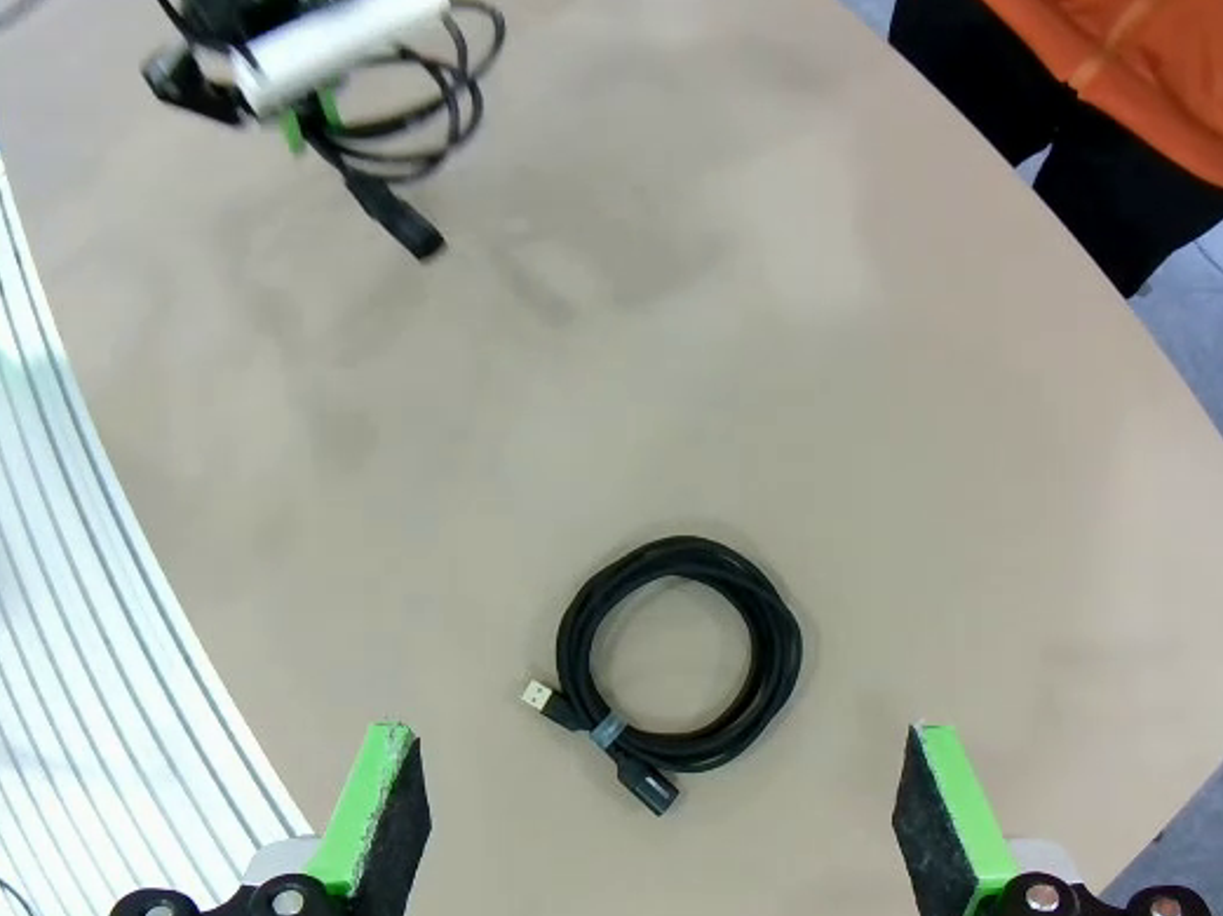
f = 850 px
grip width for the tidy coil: 11.7 centimetres.
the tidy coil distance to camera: 44.8 centimetres.
